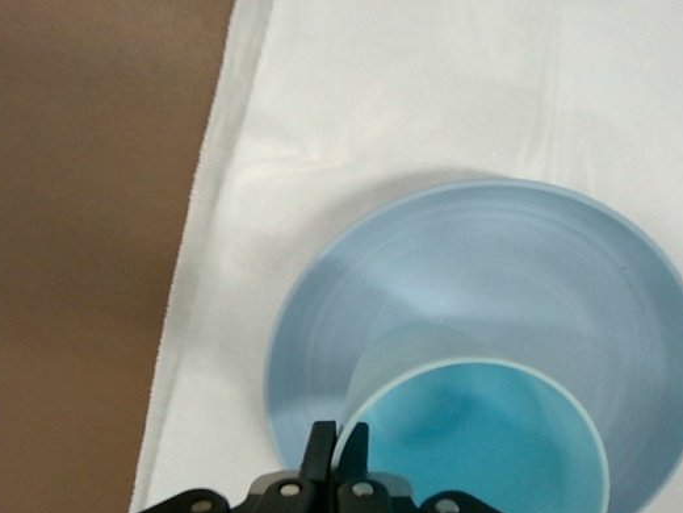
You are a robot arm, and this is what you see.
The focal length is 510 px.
**Question:** Give a pixel on the plate, and its distance along the optical axis in centimeters. Not visible? Then just say "none".
**Answer:** <499, 262>, 23 centimetres

**Question:** what depth is the surface at <435, 504> at
[centimeters] Roughly is fine. Digits only.
**Answer:** 11

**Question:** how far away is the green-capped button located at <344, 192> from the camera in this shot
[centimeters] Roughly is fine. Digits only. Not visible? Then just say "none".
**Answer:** none

